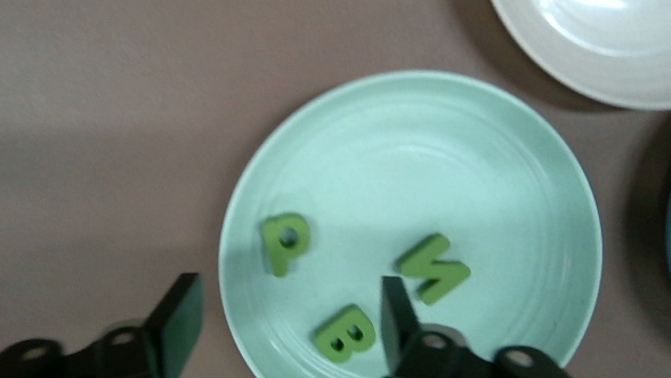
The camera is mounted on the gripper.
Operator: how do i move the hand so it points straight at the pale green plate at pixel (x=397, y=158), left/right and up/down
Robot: Right 5.2 cm and up 4.6 cm
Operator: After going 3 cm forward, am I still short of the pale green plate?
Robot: Yes
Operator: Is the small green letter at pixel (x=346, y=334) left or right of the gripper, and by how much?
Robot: Right 2.5 cm
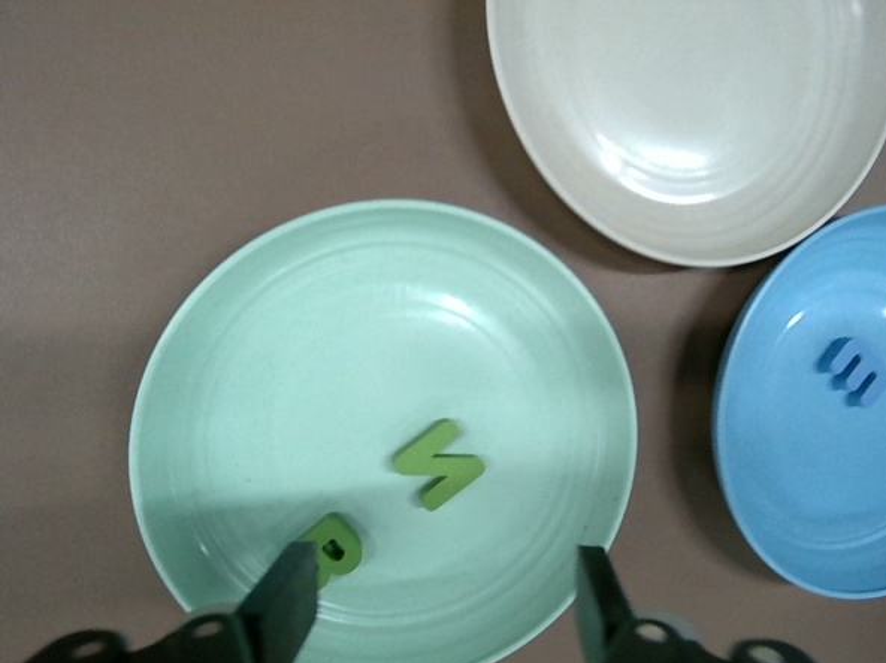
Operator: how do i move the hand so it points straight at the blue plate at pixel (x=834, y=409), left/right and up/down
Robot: Right 18.3 cm and up 2.9 cm
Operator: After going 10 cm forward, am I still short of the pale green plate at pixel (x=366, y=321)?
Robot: No
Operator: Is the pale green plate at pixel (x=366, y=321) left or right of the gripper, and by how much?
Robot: Left 3.6 cm
